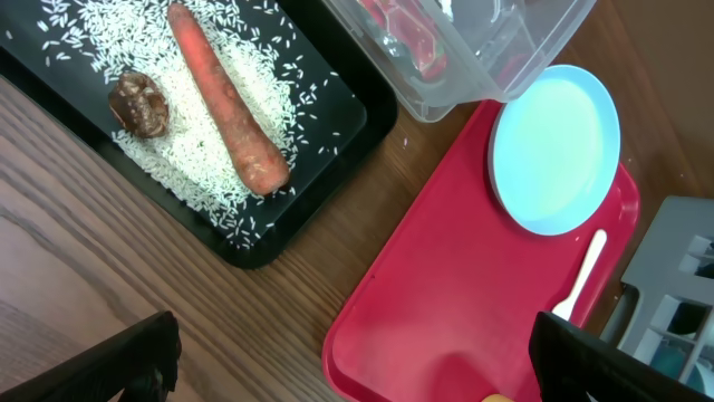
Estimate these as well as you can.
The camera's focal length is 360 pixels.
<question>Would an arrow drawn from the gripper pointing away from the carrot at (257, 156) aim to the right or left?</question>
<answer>right</answer>
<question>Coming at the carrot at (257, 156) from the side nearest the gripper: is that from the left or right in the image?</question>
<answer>right</answer>
